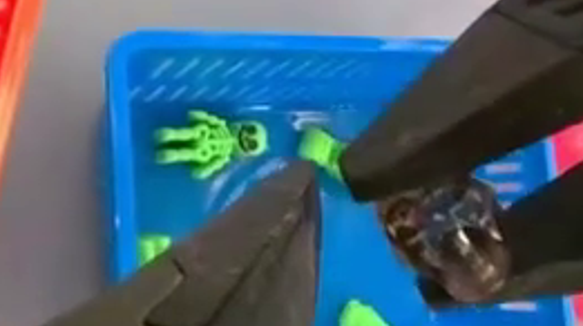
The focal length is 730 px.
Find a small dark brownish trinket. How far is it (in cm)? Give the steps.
Location: (441, 244)
Edge pixels: (435, 189), (461, 302)
Span in pixels = √((461 - 435)² + (302 - 189)²) = 116 px
Physical span ≈ 1.8 cm
Depth = focal length × physical span / span in pixels = 730 × 1.8 / 116 = 11.3 cm
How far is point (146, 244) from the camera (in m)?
0.207
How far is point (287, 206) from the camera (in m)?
0.089
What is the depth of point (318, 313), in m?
0.249
